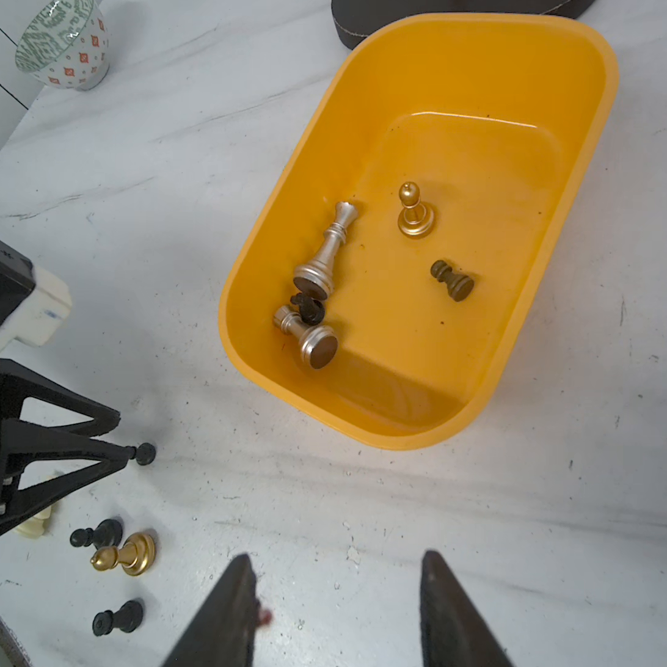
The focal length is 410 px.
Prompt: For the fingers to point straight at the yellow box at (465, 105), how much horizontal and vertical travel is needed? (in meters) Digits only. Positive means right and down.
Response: [0.092, -0.098]

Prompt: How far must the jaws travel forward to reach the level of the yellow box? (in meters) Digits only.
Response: 0.272

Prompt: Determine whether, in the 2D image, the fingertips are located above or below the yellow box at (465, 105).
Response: below

